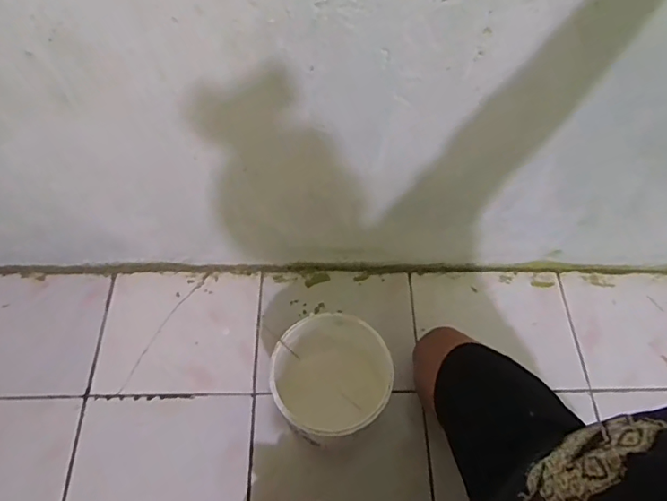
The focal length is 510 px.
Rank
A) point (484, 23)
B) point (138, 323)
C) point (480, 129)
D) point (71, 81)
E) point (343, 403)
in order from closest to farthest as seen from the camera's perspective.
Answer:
point (484, 23) < point (71, 81) < point (480, 129) < point (343, 403) < point (138, 323)

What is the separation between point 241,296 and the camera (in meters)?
1.021

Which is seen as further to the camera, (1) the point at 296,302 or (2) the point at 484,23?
(1) the point at 296,302

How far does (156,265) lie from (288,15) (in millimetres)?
652

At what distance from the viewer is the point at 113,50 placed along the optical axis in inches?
22.97

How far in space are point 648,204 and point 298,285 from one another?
62.9cm

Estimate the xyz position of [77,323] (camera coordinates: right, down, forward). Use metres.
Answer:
(-0.505, 0.143, 0.995)

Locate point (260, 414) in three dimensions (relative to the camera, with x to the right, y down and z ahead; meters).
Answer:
(-0.131, 0.293, 0.914)

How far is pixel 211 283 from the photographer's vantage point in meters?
1.032

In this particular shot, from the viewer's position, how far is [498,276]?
1.051 metres

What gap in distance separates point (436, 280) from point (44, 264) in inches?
32.38

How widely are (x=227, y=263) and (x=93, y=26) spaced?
556 mm

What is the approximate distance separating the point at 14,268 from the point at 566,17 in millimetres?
1096

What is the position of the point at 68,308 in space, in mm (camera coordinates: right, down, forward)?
(-529, 116, 1007)

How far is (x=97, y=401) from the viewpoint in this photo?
3.012 feet

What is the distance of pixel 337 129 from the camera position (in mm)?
696

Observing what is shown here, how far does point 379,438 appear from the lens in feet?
2.889

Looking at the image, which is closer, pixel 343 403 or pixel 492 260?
pixel 343 403

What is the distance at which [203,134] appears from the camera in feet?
2.367

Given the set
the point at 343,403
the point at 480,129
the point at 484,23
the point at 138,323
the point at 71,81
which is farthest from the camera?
the point at 138,323

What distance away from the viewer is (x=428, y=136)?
714 mm

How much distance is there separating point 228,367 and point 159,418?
5.82 inches

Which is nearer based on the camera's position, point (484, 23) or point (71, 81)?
point (484, 23)
